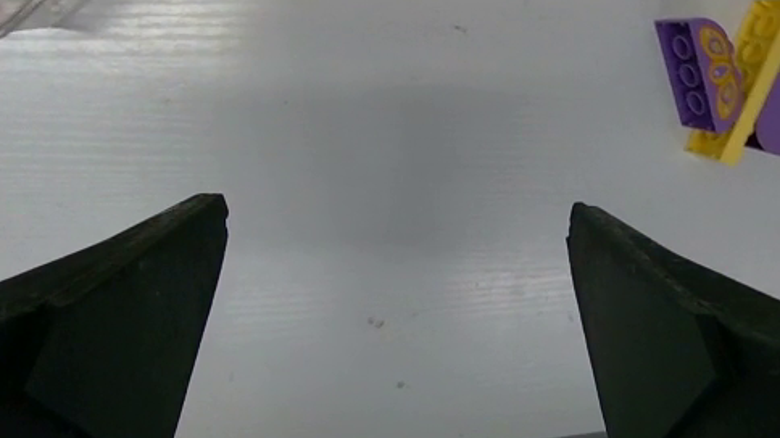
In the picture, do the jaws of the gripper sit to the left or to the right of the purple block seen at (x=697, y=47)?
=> Left.
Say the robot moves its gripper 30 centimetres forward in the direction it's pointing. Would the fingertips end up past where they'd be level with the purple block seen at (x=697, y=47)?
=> Yes.
